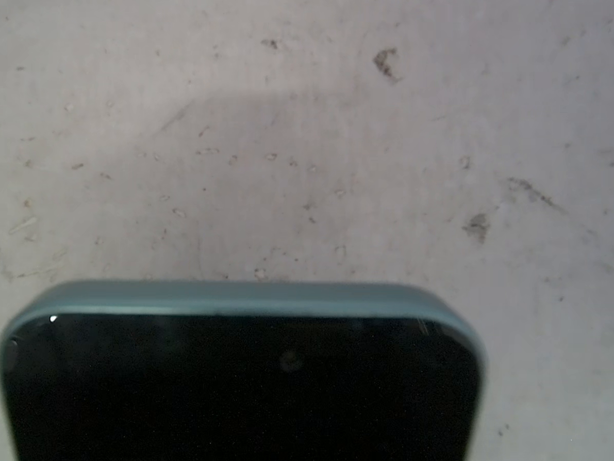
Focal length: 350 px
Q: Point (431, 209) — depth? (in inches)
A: 4.7 in
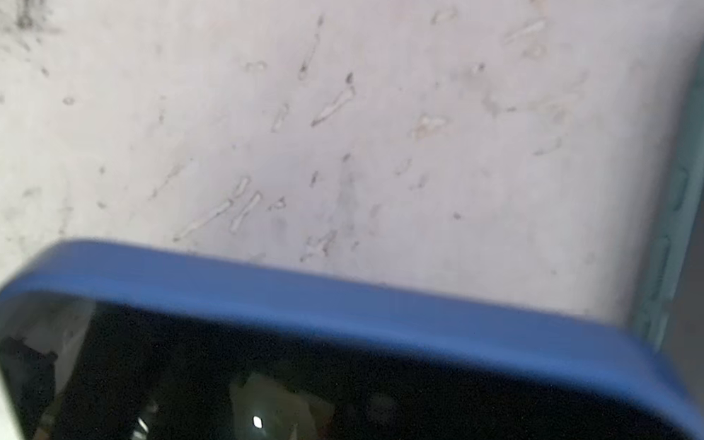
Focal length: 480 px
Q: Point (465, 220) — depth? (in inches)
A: 3.9 in
